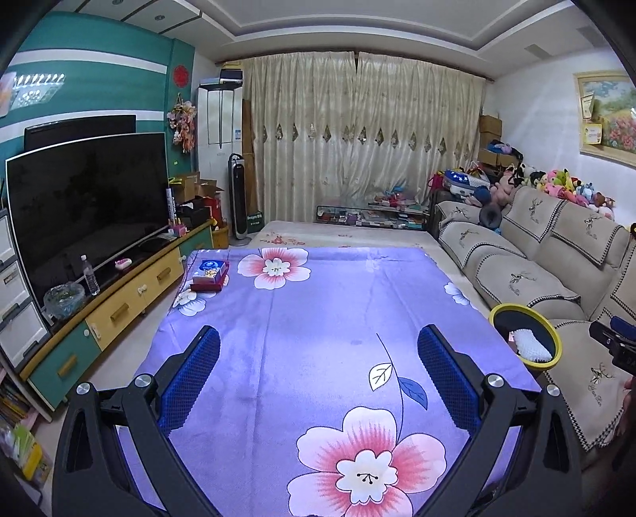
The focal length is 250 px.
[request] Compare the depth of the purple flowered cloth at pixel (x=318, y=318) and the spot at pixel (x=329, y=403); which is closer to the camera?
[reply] The spot at pixel (x=329, y=403)
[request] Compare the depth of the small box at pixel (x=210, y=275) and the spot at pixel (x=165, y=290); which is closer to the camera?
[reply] The small box at pixel (x=210, y=275)
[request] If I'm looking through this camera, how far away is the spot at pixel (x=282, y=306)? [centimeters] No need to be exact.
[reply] 43 cm
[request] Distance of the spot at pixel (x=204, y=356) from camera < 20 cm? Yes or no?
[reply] Yes
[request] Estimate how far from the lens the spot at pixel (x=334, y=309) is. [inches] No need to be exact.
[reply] 17 in
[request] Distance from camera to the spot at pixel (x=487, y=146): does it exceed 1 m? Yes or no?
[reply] Yes
